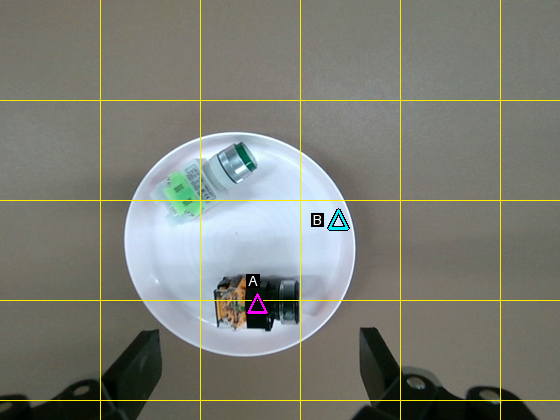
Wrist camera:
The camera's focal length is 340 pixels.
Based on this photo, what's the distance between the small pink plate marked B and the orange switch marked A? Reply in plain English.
My estimate is 9.1 cm.
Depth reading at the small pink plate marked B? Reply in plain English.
Maybe 26.9 cm.
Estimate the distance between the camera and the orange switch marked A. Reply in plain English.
Roughly 26.3 cm.
